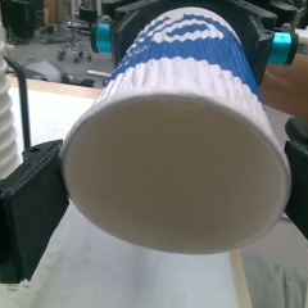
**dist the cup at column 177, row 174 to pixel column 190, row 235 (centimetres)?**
Roughly 3.7 centimetres in a straight line.

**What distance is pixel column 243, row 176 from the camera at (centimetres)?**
It's about 7.9 centimetres away.

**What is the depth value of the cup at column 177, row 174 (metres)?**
It's roughly 0.082 metres from the lens.

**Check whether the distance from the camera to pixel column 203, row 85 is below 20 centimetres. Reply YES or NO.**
YES

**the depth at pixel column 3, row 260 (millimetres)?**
About 70 millimetres.

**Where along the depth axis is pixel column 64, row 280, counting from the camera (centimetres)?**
I'd estimate 20.3 centimetres.

